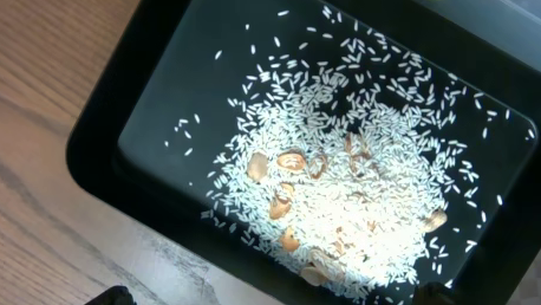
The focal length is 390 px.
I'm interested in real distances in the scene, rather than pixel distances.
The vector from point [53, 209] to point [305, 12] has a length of 22.1 centimeters.
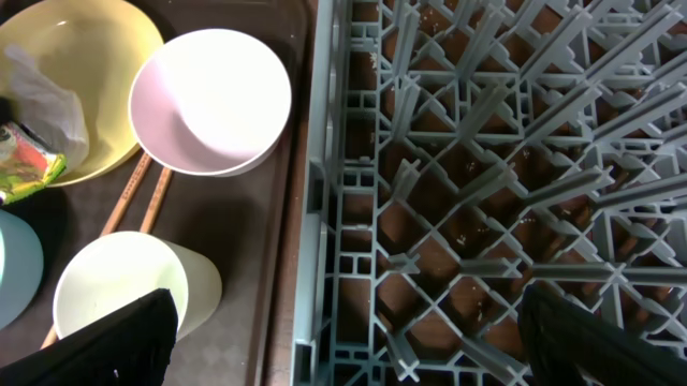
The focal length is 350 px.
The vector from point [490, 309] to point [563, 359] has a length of 19.6 centimeters.
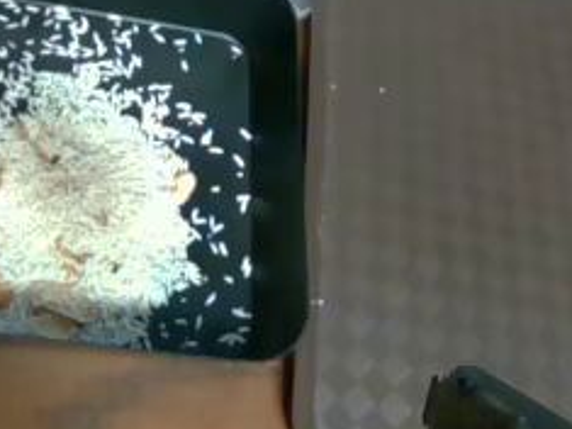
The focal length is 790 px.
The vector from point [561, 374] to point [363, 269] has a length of 10.4 centimeters.
